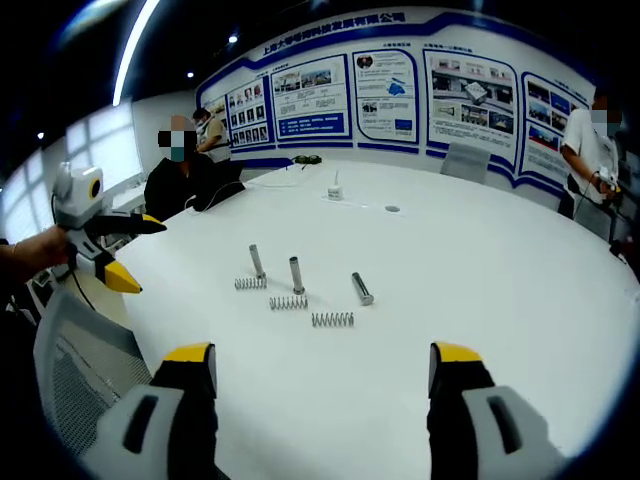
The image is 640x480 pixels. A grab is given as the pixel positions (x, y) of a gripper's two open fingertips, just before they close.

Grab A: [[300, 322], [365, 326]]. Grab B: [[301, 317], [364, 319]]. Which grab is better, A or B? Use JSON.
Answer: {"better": "B", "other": "slips"}

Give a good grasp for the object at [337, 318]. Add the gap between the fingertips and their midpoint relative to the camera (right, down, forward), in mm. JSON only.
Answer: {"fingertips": [[303, 314], [364, 323]], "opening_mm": 78, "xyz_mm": [12, 90, 252]}

